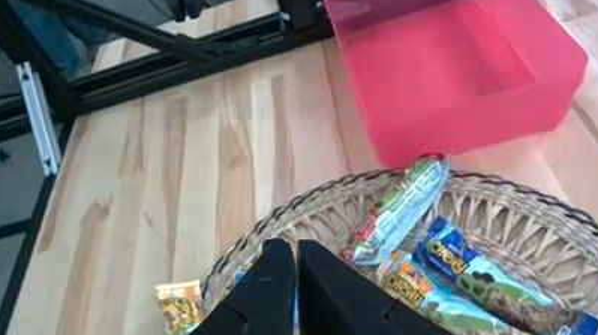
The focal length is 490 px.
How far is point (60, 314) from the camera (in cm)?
48.8
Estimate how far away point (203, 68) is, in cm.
66.8
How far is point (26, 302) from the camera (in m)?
0.515
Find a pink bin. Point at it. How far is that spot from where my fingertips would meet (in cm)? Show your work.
Where the fingertips would meet: at (303, 265), depth: about 10.9 cm
Pink bin: at (463, 60), depth: about 52.6 cm
Ahead = object depth - fingertip depth = 52.6 - 10.9 = 41.7 cm
Right of the fingertips: about 21.5 cm
Down from the fingertips: about -15.1 cm
Distance = sqrt(ahead^2 + right^2 + down^2) = sqrt(41.7^2 + 21.5^2 + (-15.1)^2) = 49.3 cm
